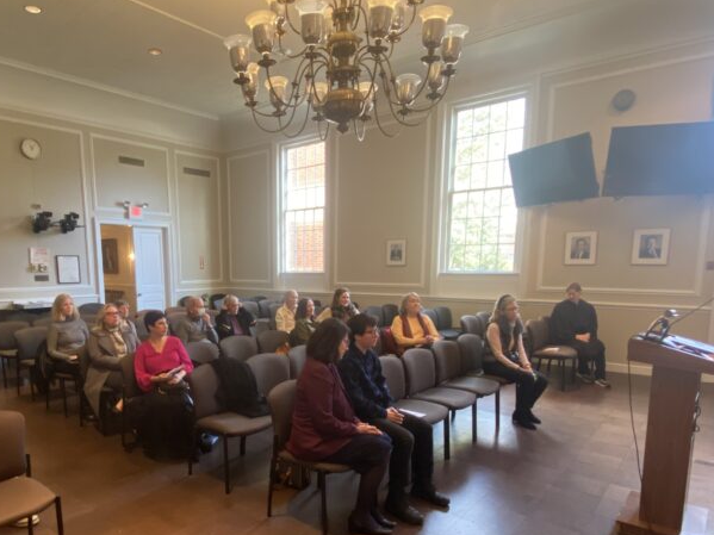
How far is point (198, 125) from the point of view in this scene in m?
10.3

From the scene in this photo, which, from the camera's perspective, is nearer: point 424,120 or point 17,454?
point 17,454

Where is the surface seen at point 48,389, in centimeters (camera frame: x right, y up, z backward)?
(-323, -126, -466)

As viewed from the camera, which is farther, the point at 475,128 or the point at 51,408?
the point at 475,128

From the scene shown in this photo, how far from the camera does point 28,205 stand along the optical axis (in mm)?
7440

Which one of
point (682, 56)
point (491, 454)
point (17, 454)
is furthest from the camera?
point (682, 56)

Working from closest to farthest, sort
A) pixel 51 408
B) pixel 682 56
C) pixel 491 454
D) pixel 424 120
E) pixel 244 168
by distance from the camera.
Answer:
pixel 491 454, pixel 51 408, pixel 682 56, pixel 424 120, pixel 244 168

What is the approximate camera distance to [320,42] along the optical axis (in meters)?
3.37

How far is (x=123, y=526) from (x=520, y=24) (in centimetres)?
688

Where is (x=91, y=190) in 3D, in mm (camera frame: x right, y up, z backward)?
(-4642, 1330, -8329)

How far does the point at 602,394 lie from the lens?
600cm

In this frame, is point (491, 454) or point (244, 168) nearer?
point (491, 454)

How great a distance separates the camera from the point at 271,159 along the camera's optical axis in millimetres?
10175

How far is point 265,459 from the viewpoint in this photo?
3.68 metres

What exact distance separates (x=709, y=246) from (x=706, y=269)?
280 millimetres

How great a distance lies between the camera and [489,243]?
8.15 metres

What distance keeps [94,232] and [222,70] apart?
3.44 m

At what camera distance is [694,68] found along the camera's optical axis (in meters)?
6.91

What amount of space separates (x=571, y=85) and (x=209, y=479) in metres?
6.81

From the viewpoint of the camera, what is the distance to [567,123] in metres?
7.52

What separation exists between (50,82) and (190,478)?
7.29m

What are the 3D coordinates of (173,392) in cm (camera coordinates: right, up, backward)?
(-139, -95, -352)

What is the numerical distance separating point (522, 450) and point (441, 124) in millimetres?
5581
